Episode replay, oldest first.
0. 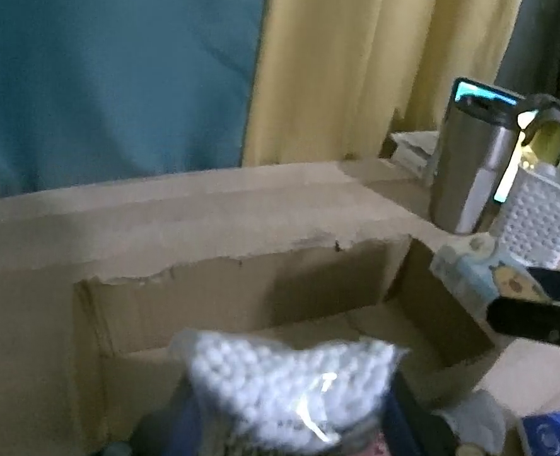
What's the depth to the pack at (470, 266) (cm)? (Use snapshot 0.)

18.4

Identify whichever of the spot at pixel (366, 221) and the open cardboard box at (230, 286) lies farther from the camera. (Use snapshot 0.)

spot at pixel (366, 221)

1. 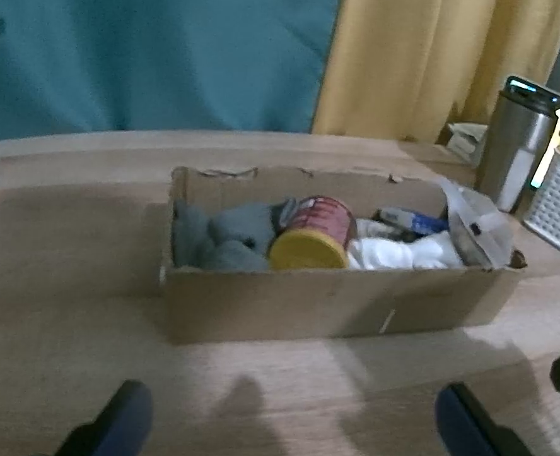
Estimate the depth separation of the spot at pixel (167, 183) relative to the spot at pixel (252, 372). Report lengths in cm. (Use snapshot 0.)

37.9

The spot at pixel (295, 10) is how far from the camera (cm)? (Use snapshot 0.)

41.5

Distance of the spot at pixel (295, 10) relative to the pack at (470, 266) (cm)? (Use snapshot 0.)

37.2

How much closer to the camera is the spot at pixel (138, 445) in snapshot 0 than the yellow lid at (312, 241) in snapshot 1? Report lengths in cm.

18.5

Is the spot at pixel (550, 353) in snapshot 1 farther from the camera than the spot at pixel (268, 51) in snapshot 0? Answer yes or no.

No

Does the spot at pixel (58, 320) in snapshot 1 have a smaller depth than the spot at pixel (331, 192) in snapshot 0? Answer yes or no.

Yes

